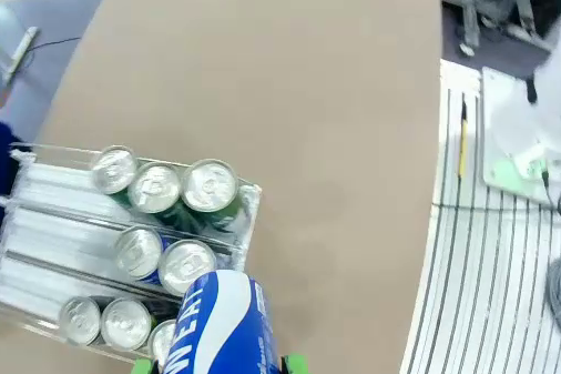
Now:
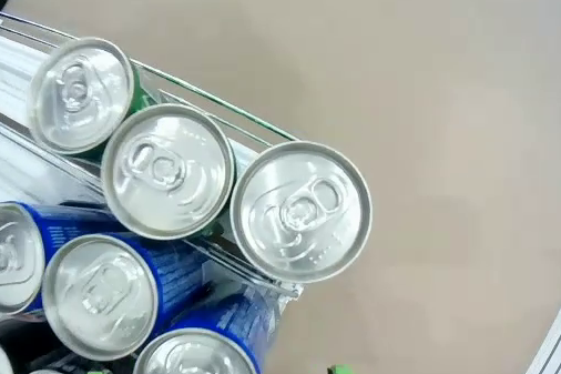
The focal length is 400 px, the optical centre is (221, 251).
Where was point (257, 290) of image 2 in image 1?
[225, 262]
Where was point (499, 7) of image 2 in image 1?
[326, 56]
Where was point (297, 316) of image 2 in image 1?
[254, 273]
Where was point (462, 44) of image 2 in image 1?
[306, 91]
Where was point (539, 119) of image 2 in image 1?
[369, 112]
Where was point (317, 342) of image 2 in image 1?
[271, 285]
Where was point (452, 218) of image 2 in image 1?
[327, 190]
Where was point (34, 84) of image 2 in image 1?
[92, 170]
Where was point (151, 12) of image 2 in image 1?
[128, 132]
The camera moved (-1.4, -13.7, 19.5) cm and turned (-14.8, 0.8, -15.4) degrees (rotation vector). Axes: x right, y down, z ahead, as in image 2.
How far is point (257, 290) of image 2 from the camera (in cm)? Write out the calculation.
Match in image 1: (225, 262)
Lens distortion: small
Corrected for the turn = (225, 262) rotated by (14.8, -0.8, 15.4) degrees = (230, 158)
Parallax in y = 158 - 290 = -132 px
Pixels from centre = 158 - 251 = -93 px
Depth = (focal length · move down - pixels from centre · move ahead) / parallax = (400 · (-13.7) - (-93) · 19.5) / (-132) = (-5480 - (-1813.5)) / (-132) = -3666.5 / (-132) = 27.8 cm
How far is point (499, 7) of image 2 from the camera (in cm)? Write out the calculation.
Match in image 1: (326, 56)
Lens distortion: too large to triangulate
Depth by eye ≈ 24.2 cm
